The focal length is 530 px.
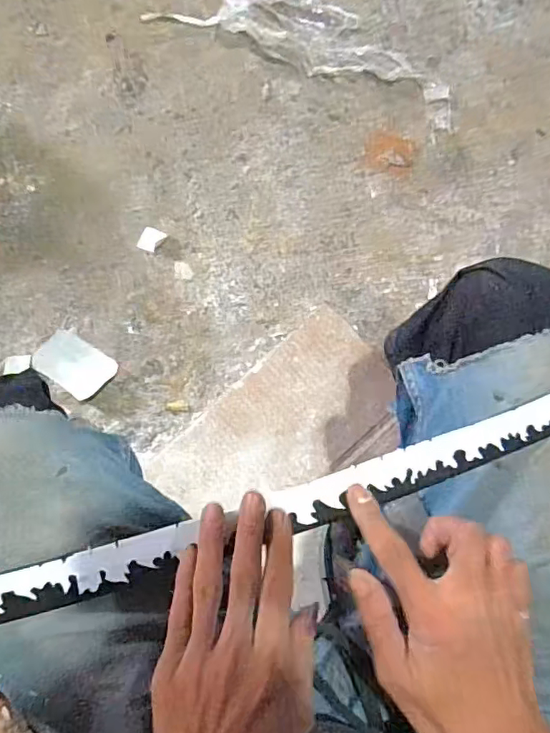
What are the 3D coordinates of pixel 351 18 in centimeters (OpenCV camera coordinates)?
(9.0, -41.3, 67.3)

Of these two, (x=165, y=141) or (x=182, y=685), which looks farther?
(x=165, y=141)

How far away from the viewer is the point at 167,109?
2.105 feet

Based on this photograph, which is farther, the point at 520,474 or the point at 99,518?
the point at 520,474

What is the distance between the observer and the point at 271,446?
2.096 feet

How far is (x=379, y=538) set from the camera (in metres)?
0.309

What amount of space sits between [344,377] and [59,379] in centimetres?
33.7

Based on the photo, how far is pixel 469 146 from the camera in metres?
0.690

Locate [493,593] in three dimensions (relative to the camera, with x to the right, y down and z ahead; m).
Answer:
(0.121, 0.126, 0.294)

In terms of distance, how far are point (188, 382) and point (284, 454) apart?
14.4 cm

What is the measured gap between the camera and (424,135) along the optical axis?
68.5cm

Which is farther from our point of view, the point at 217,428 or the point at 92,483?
the point at 217,428

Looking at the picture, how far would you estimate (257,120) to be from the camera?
2.141 feet

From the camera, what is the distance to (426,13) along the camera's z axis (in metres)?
0.689

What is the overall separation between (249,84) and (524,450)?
0.520 m

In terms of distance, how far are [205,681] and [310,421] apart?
15.65 inches

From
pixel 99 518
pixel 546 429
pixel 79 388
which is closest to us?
pixel 99 518

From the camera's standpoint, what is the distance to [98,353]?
618 mm

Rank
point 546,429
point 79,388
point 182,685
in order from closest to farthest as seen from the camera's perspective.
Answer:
point 182,685 → point 546,429 → point 79,388

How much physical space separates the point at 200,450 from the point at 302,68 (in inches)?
18.41

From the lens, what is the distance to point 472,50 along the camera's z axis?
69.5 cm

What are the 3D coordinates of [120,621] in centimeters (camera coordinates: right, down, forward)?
(-9.0, 14.8, 29.8)

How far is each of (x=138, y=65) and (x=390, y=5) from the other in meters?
0.312
